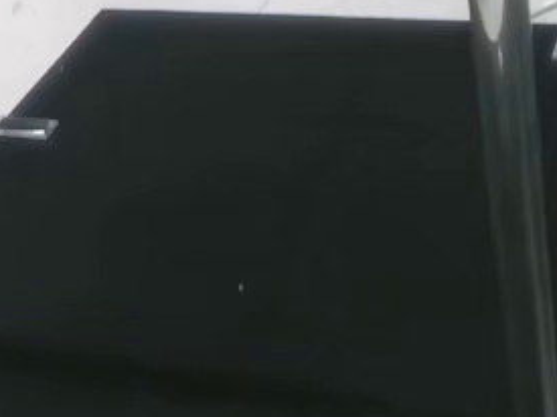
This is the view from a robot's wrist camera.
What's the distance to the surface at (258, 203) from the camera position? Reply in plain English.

The range from the camera to the surface at (258, 203) is 69.7 centimetres.

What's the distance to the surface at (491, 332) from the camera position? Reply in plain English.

The range from the camera to the surface at (491, 332) is 58.7 centimetres.

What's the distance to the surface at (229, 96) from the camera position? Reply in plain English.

The range from the camera to the surface at (229, 96) is 79.2 centimetres.

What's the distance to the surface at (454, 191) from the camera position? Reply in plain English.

The range from the camera to the surface at (454, 191) is 67.8 centimetres.

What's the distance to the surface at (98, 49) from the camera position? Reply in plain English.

The range from the camera to the surface at (98, 49) is 86.8 centimetres.

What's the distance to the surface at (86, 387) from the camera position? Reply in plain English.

The range from the camera to the surface at (86, 387) is 60.3 centimetres.

